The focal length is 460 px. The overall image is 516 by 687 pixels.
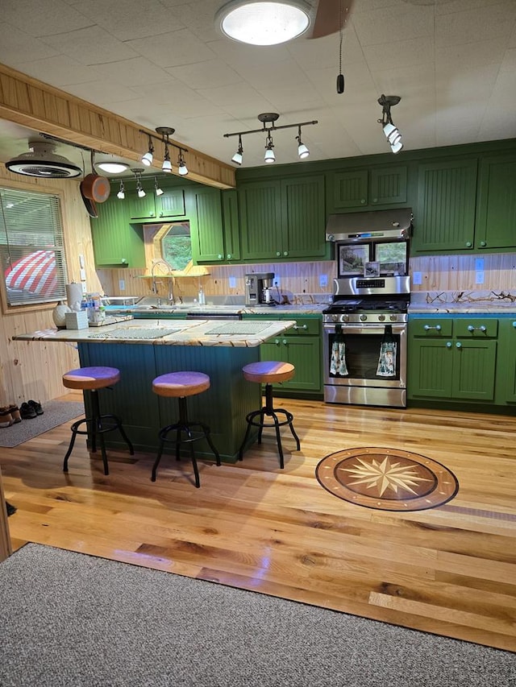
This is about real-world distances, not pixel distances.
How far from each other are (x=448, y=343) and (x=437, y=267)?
0.97 meters

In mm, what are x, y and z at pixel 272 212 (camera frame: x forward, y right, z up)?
(5047, 164, 1445)

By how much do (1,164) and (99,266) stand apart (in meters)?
1.65

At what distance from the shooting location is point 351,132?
377 cm

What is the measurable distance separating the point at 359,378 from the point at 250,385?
4.53 ft

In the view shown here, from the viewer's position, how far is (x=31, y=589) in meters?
2.13

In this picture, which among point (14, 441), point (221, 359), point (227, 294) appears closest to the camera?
point (221, 359)

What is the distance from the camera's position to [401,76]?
2.60m

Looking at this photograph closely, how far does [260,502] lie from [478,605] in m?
1.28

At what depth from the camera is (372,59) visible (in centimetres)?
237

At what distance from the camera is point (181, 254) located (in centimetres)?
572

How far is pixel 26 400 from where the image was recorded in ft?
15.9

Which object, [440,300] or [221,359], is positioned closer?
[221,359]

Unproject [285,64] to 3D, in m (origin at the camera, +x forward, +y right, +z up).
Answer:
(2.39, 0.14, 1.45)

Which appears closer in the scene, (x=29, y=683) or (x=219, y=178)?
(x=29, y=683)

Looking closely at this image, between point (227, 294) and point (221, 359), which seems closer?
point (221, 359)

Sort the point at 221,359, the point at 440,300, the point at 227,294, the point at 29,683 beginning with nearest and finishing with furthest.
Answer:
the point at 29,683 → the point at 221,359 → the point at 440,300 → the point at 227,294

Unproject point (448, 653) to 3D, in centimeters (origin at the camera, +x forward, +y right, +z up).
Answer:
(169, 70, -115)

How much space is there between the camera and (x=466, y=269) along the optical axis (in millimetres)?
4672

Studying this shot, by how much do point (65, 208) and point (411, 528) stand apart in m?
5.00

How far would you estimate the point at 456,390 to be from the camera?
4250mm

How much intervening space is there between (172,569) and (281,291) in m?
3.68

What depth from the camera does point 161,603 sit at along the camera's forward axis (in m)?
2.00
